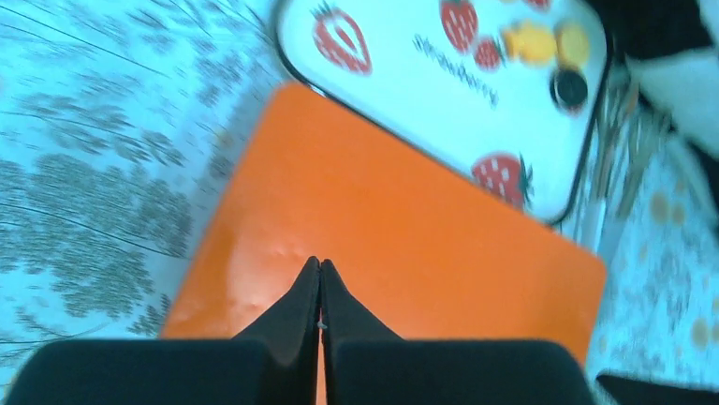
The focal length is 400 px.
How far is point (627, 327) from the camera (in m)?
0.472
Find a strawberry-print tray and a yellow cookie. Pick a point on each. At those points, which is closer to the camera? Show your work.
Strawberry-print tray: at (467, 67), depth ≈ 39.3 cm
Yellow cookie: at (572, 37), depth ≈ 44.1 cm
Compare the depths: 39.3 < 44.1
Closer to the camera: strawberry-print tray
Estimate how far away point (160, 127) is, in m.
0.288
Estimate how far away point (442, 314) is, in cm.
29.3
